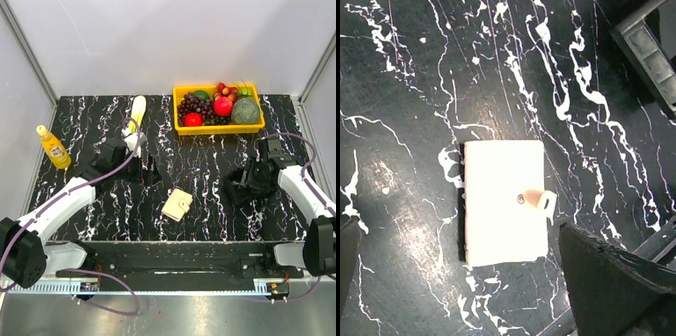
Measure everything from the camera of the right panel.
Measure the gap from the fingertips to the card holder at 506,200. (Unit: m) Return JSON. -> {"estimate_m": 0.151}
